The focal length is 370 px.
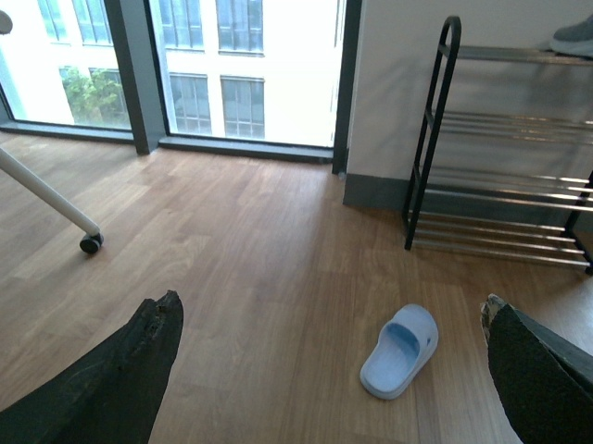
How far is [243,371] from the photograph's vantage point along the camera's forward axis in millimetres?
674

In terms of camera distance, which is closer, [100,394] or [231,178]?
[100,394]

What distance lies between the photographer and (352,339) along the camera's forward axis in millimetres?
739

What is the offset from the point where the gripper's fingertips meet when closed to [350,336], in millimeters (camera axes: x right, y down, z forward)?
(101, 198, 642)

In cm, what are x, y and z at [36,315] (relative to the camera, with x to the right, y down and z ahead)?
(-55.3, 18.9, 77.9)

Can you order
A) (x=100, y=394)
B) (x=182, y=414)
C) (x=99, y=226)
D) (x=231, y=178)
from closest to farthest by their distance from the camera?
(x=100, y=394) → (x=182, y=414) → (x=99, y=226) → (x=231, y=178)

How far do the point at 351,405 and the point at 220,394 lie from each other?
0.22 metres

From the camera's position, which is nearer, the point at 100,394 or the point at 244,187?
the point at 100,394

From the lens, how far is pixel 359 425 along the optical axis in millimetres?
595

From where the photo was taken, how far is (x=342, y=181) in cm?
135.5

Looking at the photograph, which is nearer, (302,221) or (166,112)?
(302,221)

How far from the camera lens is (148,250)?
97.8cm

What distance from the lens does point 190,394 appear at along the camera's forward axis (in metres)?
0.63

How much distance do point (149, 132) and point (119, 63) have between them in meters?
0.28

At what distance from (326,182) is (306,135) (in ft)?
1.27

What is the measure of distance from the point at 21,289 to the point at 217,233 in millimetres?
475

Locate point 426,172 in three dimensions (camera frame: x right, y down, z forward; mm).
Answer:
(312, -131, 882)

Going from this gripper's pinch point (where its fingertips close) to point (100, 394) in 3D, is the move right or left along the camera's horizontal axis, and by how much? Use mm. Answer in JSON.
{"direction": "left", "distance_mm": 43}

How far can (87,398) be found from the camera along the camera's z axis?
62 millimetres

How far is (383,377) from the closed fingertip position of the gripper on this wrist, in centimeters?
62.5

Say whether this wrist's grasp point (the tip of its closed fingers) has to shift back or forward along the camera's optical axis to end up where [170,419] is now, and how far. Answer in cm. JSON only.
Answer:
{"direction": "forward", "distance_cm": 49.5}

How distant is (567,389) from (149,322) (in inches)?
3.41

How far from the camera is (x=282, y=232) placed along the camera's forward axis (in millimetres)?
1061

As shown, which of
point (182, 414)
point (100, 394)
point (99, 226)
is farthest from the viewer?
point (99, 226)

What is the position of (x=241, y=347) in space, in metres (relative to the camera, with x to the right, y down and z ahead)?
(-0.107, 0.234, 0.719)

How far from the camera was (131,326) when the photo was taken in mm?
81

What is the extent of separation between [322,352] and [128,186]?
37.47 inches
